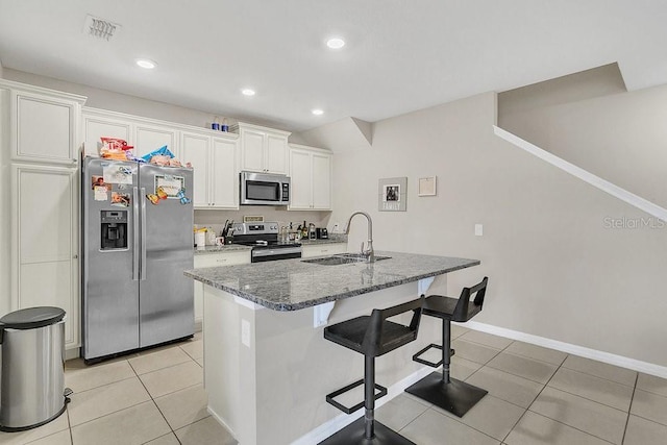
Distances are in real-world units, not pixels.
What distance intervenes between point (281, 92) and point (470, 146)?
2.20m

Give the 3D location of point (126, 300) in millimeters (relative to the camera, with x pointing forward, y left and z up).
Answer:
(3061, 1877, -709)

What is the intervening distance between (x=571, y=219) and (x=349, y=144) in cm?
299

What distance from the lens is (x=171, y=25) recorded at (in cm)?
237

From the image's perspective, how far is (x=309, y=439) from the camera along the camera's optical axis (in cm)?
189

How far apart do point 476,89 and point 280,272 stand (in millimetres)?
2903

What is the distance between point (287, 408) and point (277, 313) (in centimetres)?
52

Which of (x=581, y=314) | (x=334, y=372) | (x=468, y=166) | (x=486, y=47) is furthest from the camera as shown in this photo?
(x=468, y=166)

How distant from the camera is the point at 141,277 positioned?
3.13 meters

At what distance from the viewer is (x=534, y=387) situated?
256 cm

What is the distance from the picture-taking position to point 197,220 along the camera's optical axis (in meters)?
4.36

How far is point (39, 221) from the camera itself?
2801 mm

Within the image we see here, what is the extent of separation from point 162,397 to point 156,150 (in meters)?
2.44

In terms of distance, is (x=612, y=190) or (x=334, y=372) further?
(x=612, y=190)

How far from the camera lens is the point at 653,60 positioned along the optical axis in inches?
107

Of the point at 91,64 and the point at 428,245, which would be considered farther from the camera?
the point at 428,245

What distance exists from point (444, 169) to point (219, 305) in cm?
310

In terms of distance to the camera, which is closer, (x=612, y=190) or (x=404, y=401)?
(x=404, y=401)

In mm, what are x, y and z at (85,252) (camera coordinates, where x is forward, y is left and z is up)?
(2891, 2121, -259)

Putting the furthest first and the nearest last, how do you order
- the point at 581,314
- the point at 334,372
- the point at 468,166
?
the point at 468,166 → the point at 581,314 → the point at 334,372

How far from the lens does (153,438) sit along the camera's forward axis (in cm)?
197

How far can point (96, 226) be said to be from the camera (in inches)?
115

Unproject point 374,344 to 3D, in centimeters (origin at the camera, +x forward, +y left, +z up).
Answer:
(161, -20, -58)
